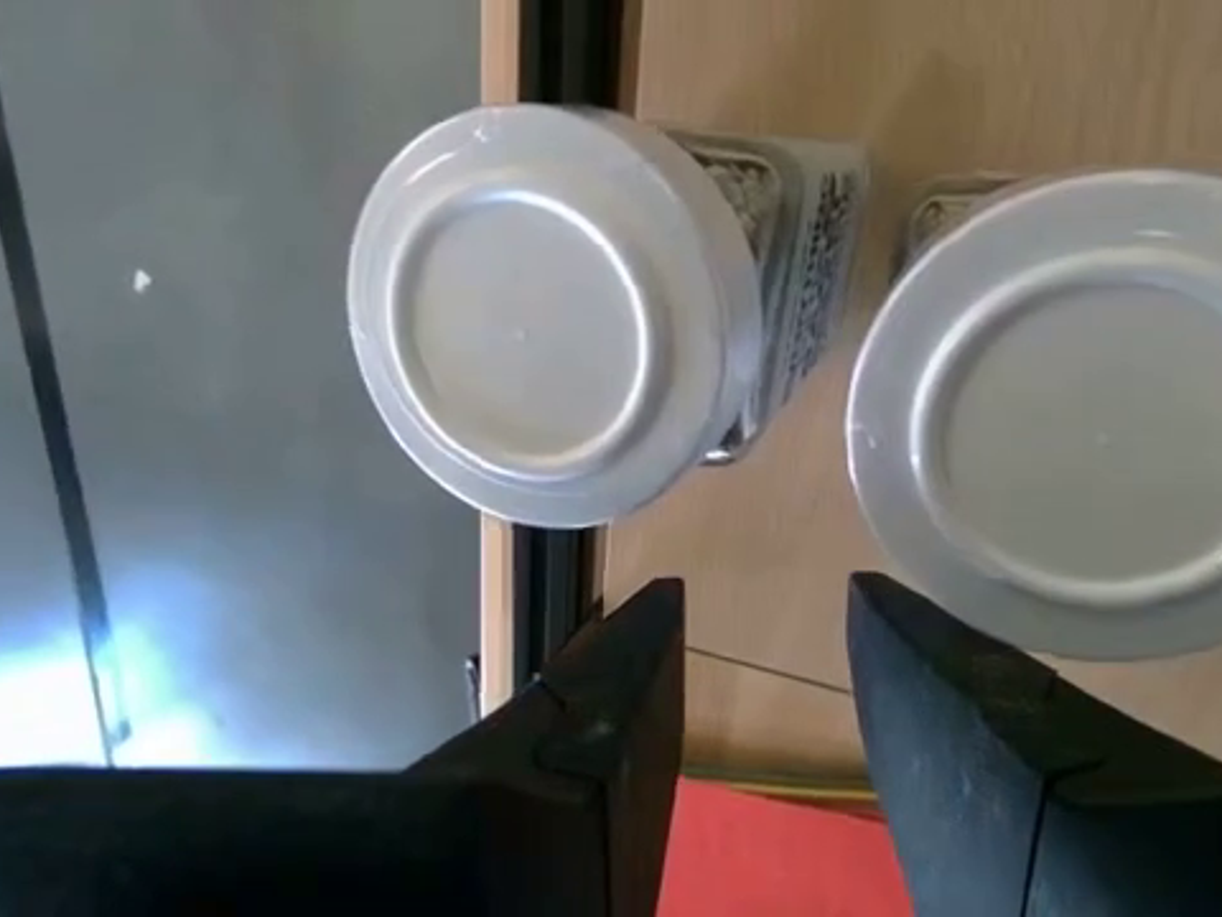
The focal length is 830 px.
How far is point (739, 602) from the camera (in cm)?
21.0
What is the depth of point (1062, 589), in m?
0.072
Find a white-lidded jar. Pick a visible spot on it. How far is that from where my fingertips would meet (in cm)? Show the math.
Where the fingertips would meet: at (766, 609), depth ~ 11.0 cm
White-lidded jar: at (1134, 380), depth ~ 6.5 cm
Forward = object depth - fingertip depth = 6.5 - 11.0 = -4.5 cm
Right of the fingertips ~ 2.5 cm
Down from the fingertips ~ -2.6 cm
Distance = sqrt(forward**2 + right**2 + down**2) = sqrt((-4.5)**2 + 2.5**2 + (-2.6)**2) = 5.8 cm
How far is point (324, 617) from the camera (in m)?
1.405
